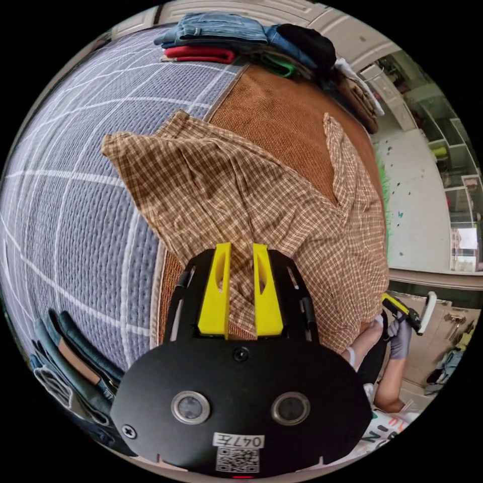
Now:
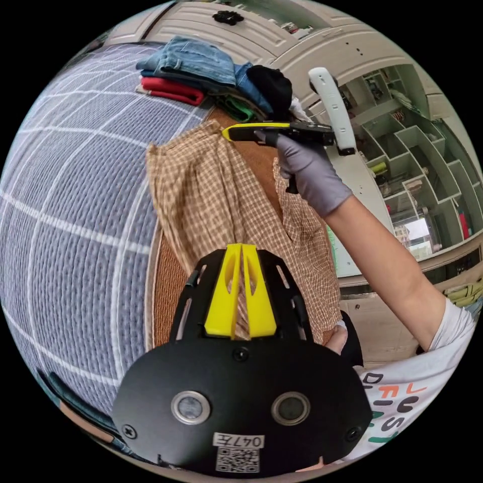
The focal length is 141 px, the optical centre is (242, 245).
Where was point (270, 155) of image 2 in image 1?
[319, 110]
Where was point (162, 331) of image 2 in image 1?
[171, 280]
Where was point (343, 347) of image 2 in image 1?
[372, 347]
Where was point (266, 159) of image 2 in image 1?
[315, 113]
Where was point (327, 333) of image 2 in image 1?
[364, 325]
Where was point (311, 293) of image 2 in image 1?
[357, 276]
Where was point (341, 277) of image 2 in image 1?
[390, 268]
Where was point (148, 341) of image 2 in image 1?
[156, 289]
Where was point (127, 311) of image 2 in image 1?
[139, 255]
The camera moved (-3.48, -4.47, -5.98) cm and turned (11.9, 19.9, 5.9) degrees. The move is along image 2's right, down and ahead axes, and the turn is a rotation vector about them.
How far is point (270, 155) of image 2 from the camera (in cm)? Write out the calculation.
Match in image 1: (319, 110)
Lens distortion: too large to triangulate
Depth by eye ~ 66.9 cm
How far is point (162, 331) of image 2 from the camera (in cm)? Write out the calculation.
Match in image 1: (171, 280)
Lens distortion: too large to triangulate
Depth by eye ~ 22.3 cm
